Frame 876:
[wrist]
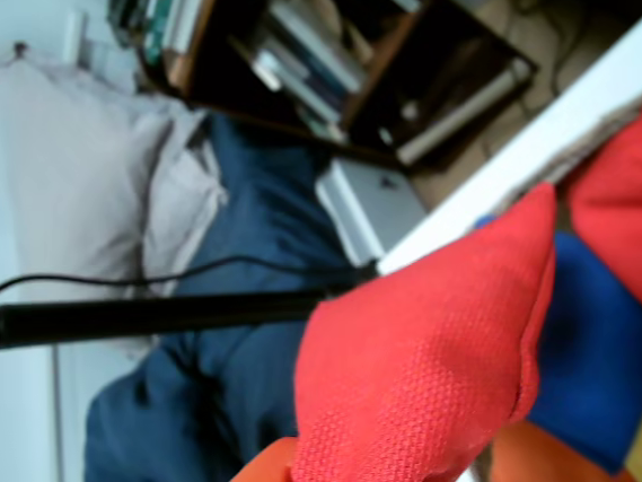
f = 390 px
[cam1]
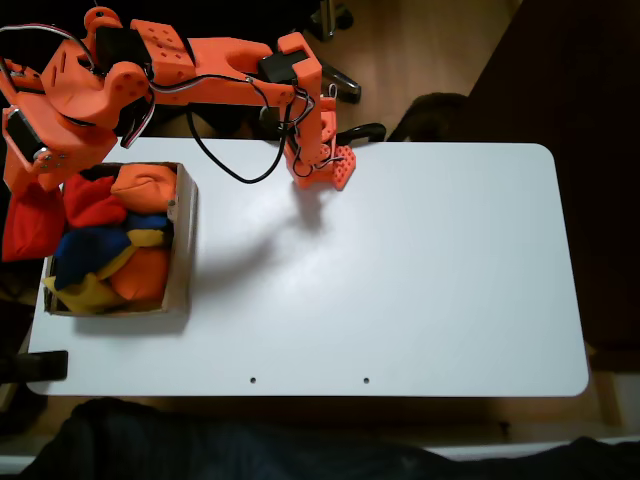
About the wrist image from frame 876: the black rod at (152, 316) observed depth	0.24m
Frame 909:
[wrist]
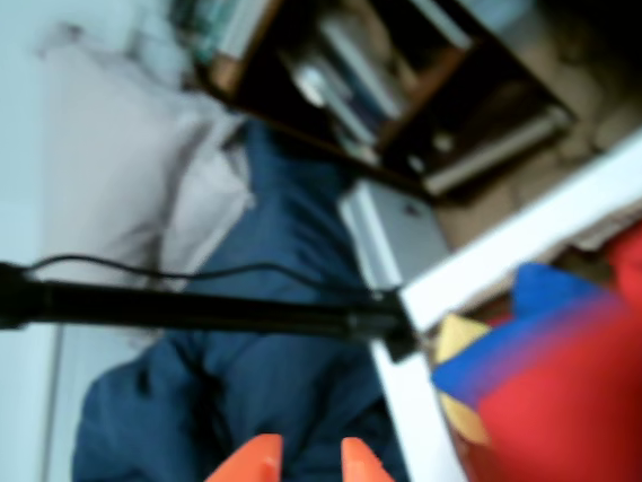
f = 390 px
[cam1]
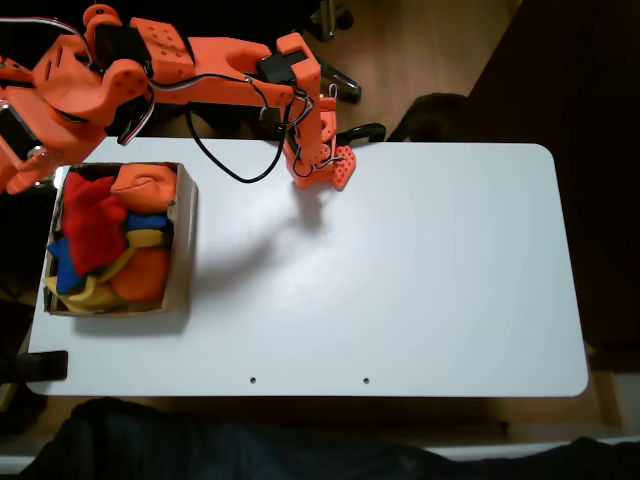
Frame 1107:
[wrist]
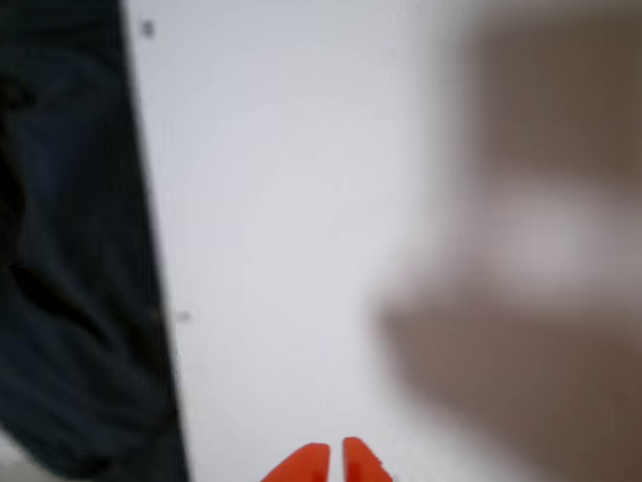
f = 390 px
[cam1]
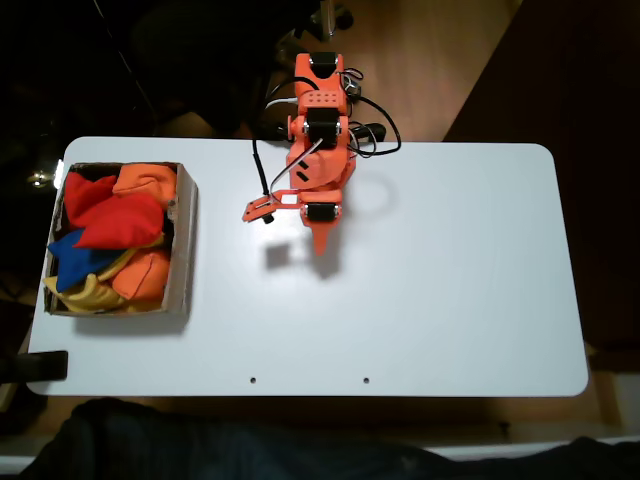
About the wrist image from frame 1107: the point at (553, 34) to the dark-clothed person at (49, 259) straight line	0.42m
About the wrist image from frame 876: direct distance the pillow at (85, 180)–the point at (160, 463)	0.49m
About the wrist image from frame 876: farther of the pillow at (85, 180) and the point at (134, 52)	The pillow at (85, 180)
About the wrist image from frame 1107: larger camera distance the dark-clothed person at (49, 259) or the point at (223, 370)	The dark-clothed person at (49, 259)
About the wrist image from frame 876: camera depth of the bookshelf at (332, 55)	0.58m
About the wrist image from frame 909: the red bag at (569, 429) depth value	0.15m
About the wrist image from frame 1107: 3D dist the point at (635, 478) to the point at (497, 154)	0.11m
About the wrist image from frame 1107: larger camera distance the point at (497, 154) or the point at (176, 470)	The point at (176, 470)
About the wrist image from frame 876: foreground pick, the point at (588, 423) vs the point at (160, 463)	The point at (588, 423)
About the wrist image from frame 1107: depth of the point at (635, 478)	0.11m
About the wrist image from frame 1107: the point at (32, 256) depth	0.38m
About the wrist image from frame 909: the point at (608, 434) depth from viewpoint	0.15m
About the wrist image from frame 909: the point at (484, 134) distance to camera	0.69m
